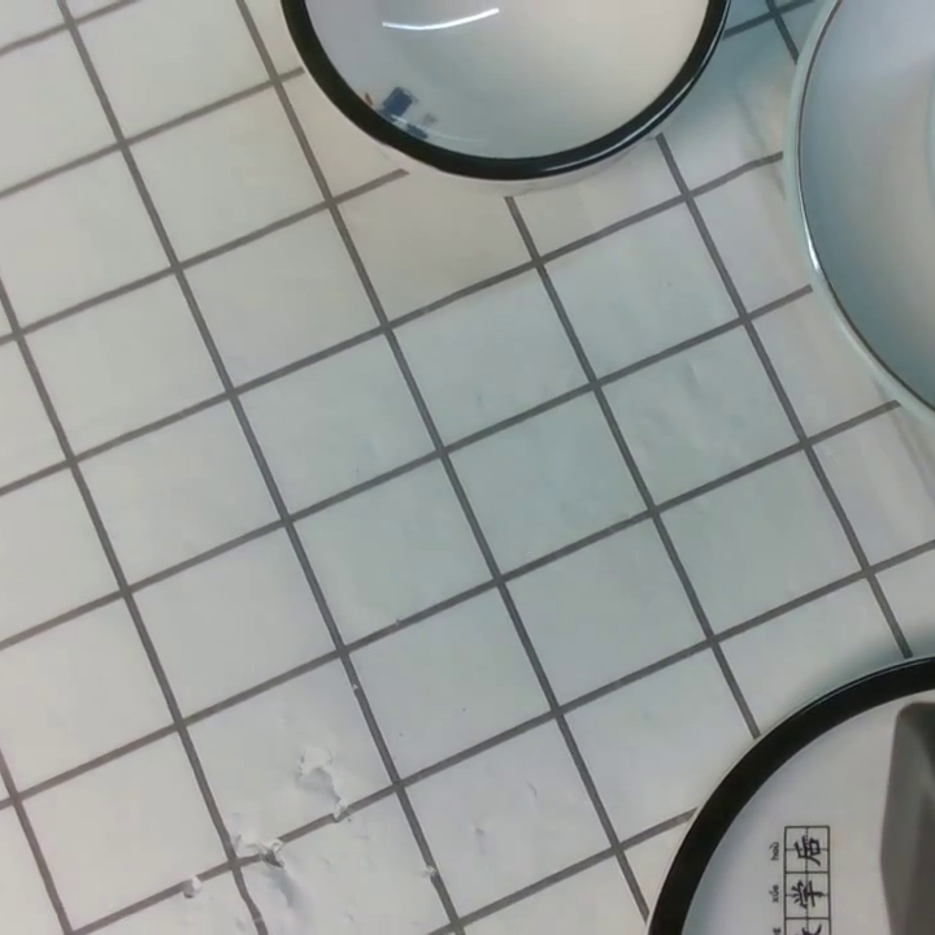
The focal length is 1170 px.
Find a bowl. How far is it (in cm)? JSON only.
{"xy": [503, 92], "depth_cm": 31.8}
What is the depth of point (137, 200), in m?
0.33
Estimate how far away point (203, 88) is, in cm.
33.8
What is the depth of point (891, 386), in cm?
31.5
